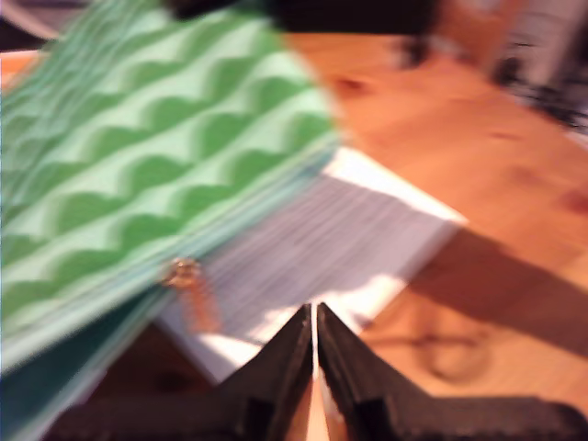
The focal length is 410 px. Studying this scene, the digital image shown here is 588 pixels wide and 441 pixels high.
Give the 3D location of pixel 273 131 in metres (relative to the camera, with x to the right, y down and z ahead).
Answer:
(-0.007, -0.025, 0.109)

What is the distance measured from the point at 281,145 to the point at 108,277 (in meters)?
0.055

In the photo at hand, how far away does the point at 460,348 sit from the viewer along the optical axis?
0.241m

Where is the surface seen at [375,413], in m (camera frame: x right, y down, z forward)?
(0.011, 0.027, 0.061)

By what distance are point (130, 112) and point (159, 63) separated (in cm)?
1.7

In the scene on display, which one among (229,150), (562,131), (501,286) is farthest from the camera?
(562,131)

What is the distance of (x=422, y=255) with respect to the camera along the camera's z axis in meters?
0.286

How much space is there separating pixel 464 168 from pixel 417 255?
0.391 ft

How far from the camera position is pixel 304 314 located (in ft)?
0.394

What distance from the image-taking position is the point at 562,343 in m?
0.253

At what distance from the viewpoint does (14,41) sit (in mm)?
329

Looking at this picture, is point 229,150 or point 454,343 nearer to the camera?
point 229,150

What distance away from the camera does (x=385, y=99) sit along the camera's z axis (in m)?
0.419

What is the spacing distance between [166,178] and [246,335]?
0.449 feet

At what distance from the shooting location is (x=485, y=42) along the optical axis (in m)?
0.544

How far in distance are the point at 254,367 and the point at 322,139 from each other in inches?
2.24

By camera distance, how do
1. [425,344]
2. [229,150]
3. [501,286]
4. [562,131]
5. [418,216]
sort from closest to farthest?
[229,150]
[425,344]
[501,286]
[418,216]
[562,131]

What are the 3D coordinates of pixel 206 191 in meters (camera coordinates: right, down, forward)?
(-0.026, -0.009, 0.113)

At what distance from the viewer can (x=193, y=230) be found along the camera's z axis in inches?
4.40

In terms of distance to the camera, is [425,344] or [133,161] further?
[425,344]

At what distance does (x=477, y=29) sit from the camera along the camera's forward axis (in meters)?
0.551

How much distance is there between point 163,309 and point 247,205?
0.149 m

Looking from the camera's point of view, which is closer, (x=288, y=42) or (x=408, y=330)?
(x=408, y=330)
